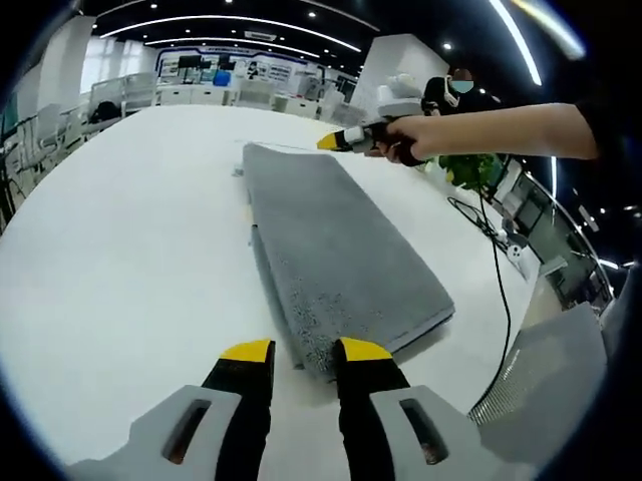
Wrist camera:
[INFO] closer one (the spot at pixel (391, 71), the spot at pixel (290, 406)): spot at pixel (290, 406)
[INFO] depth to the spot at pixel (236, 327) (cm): 13.4
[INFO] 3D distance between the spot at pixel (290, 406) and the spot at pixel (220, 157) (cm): 36.7
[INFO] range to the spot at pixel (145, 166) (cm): 24.1
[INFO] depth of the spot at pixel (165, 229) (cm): 17.2
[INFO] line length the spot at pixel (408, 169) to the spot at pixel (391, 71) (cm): 314.2
